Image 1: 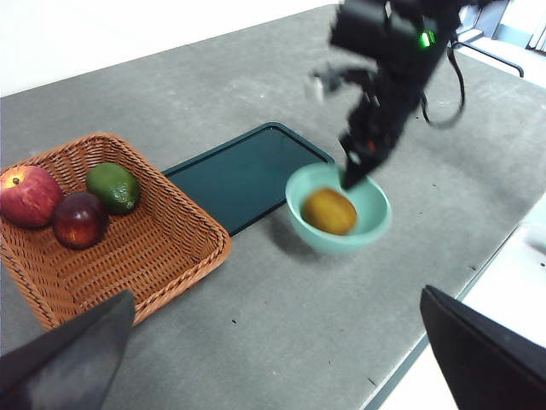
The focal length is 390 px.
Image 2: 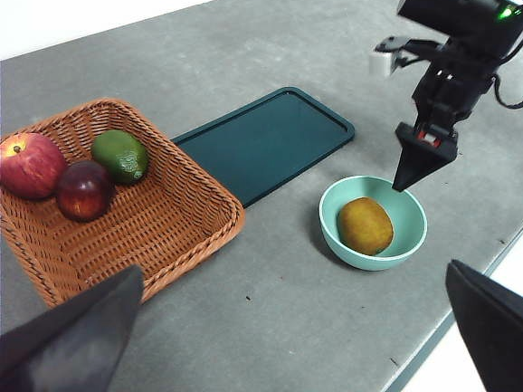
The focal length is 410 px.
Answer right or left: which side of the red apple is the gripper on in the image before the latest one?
right
